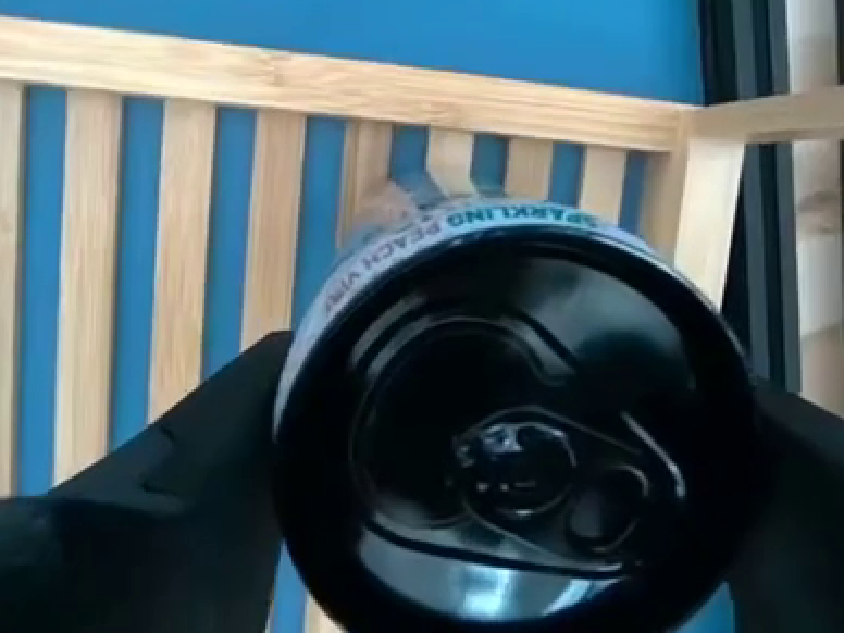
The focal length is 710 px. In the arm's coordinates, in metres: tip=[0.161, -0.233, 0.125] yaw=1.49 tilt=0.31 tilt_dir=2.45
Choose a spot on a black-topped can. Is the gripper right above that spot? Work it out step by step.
Black-topped can: at (520, 486)
Spot straight below the gripper: (504, 384)
Error right in the picture ≈ -0.007 m (measured parallel to the ground, though from here the point appears right of the landing spot)
Error up in the picture ≈ -0.004 m
Picture right, in the arm's axes = (cos(yaw), sin(yaw)) = (cos(1.49), sin(1.49)) = (0.081, 0.997)
Picture up, in the arm's axes = (-sin(yaw), cos(yaw)) = (-0.997, 0.081)
Move = error right × picture right + error up × picture up = -0.007 × (0.081, 0.997) + (-0.004) × (-0.997, 0.081) = (0.003, -0.007) m
New position = tip + move = (0.161, -0.233) + (0.003, -0.007) = (0.164, -0.240) m
Distance to move = √(0.003² + (-0.007)²) = 0.008 m
Lined up (within 0.02 m)? 0.008 < 0.02, so yes
